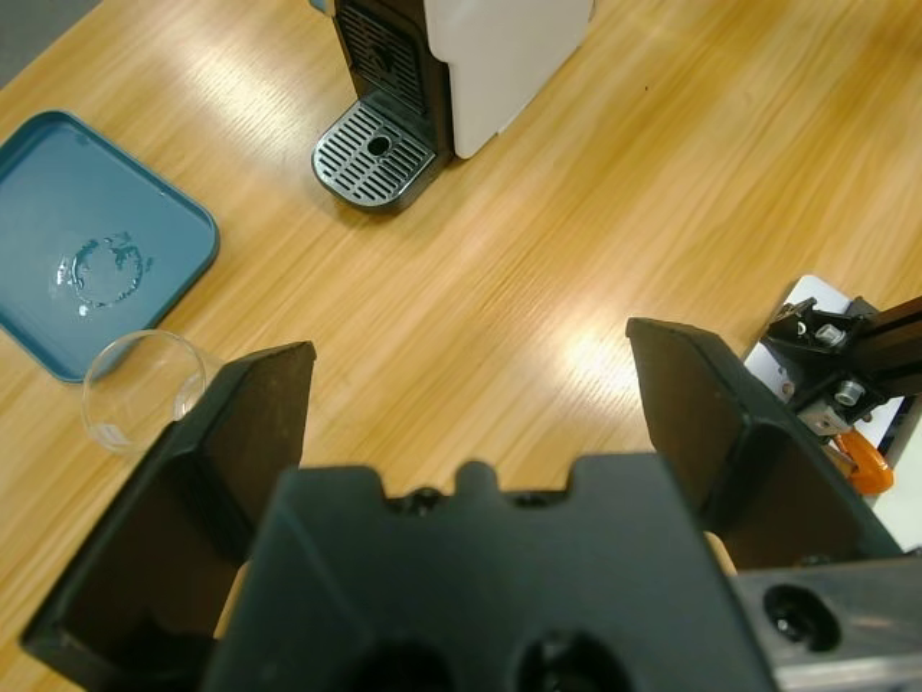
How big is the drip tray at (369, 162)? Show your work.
Actual size ~ 8.4 cm
Edges: (326, 133), (410, 188)
Apparent size = sqrt((410 - 326)**2 + (188 - 133)**2) = 100 px
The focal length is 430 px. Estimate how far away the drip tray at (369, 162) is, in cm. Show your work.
Depth = focal length * actual size / apparent size = 430 * 8.4 / 100 = 36.1 cm
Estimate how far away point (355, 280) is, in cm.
34.4
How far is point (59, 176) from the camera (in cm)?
36.1
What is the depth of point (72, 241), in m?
0.35
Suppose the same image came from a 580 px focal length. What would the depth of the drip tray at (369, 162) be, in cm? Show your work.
Depth = focal length * actual size / apparent size = 580 * 8.4 / 100 = 48.7 cm
